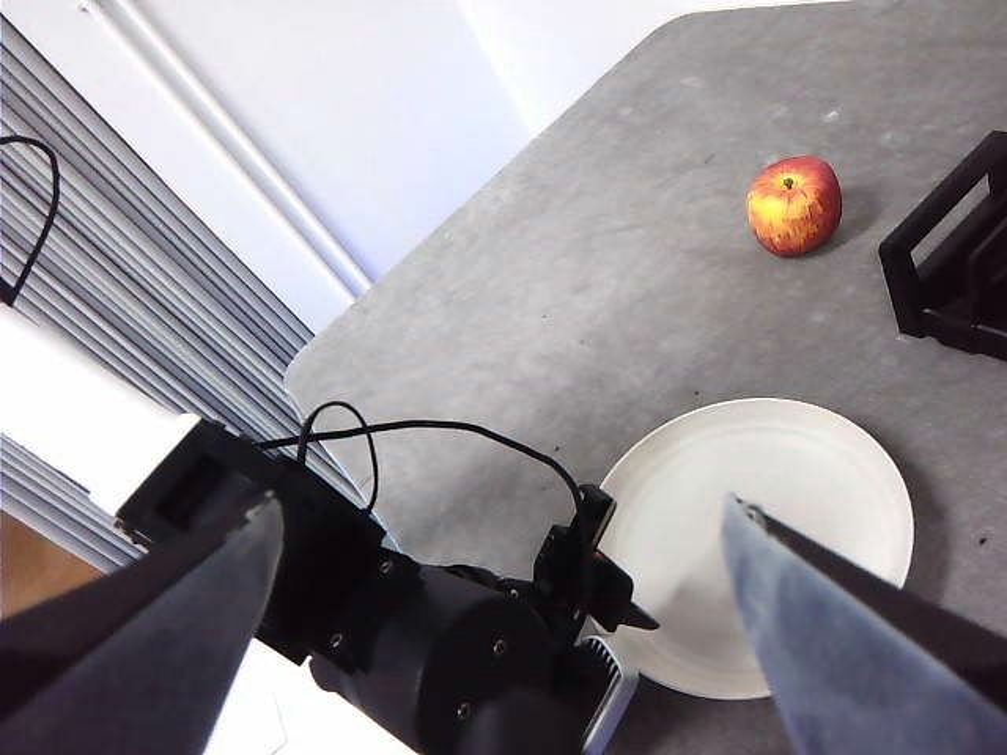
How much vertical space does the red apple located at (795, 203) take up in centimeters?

6.5 cm

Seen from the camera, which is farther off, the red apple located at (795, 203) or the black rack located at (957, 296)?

the red apple

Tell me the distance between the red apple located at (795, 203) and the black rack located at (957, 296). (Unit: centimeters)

13.2 cm

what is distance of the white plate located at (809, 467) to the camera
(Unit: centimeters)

45.5 cm

